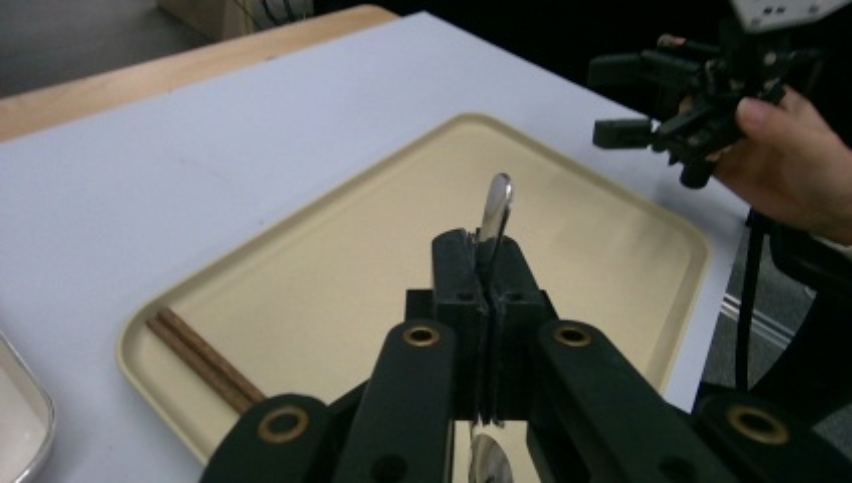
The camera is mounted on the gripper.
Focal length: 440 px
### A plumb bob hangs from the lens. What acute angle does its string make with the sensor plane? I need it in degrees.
about 46°

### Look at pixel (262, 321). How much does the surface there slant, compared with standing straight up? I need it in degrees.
about 89°

